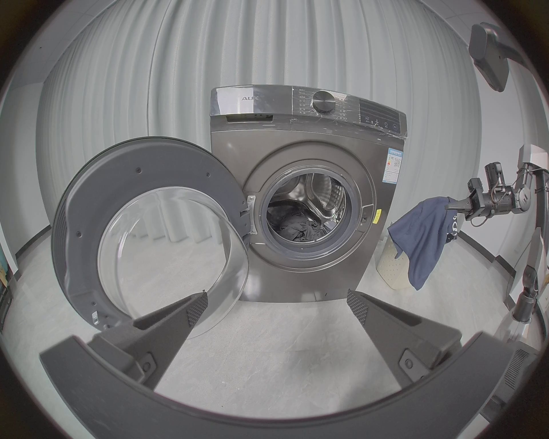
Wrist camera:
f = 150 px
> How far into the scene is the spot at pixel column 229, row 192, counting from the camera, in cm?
33.6
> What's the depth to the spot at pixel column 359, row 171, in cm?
40.0
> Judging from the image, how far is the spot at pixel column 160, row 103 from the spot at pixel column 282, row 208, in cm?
103.3
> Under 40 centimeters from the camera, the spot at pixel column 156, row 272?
no
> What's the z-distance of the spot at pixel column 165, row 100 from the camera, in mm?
633
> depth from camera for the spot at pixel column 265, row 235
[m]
0.495
